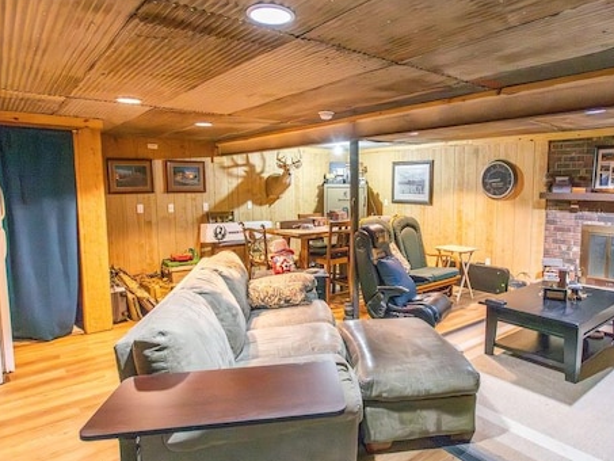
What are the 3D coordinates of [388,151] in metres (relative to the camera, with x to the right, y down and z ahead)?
(1.35, -1.29, 6.86)

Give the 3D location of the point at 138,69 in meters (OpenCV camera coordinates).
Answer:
(-0.86, -0.83, 2.33)

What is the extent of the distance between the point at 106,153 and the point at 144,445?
4.45 meters

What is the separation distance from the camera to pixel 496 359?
3.38 metres

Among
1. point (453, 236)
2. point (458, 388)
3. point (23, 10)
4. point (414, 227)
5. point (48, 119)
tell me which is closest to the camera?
point (23, 10)

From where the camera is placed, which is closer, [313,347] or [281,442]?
[281,442]

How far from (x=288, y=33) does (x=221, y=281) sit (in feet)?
6.03

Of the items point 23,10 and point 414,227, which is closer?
point 23,10

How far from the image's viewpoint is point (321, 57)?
2017 mm

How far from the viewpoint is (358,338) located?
273cm

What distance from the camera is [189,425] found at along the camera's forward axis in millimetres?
1307

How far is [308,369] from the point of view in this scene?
160 centimetres

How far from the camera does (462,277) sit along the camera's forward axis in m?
5.50

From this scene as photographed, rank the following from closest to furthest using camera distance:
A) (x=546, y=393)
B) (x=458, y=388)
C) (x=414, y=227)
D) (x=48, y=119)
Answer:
(x=458, y=388) → (x=546, y=393) → (x=48, y=119) → (x=414, y=227)

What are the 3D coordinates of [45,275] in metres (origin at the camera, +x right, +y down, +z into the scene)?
(-2.40, 0.42, 4.30)

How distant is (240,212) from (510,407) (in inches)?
191

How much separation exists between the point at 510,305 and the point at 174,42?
9.79 feet

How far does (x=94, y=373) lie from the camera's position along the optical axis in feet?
11.7

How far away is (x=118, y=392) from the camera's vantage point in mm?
1537

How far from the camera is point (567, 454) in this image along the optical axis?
218cm

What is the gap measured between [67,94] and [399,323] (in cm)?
273

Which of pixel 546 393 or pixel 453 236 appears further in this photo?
pixel 453 236

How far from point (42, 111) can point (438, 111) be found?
327 cm
